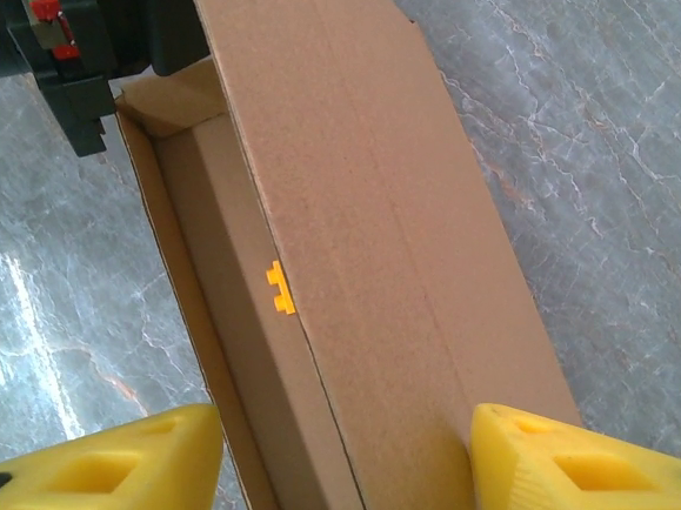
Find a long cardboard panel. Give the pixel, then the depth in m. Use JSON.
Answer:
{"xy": [364, 186], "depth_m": 0.112}

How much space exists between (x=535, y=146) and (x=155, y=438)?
1.027ft

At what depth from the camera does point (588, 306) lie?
307 mm

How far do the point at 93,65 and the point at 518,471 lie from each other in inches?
5.75

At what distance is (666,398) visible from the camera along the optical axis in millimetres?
304

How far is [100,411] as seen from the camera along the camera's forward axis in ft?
0.86

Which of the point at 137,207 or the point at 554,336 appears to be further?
the point at 554,336

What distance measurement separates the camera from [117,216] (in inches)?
10.99

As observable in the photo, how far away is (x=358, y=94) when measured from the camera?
0.424 feet

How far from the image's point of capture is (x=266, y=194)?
0.08m

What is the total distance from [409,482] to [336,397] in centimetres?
2.3

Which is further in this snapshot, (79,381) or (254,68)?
(79,381)

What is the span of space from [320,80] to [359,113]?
0.02m

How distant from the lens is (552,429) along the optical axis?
0.08 meters

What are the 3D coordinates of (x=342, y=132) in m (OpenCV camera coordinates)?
(0.001, -0.030, 0.113)

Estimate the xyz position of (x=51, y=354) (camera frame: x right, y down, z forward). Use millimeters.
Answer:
(-167, 57, 264)

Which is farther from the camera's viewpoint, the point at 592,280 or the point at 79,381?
the point at 592,280

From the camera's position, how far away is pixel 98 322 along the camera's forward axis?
27.0 centimetres
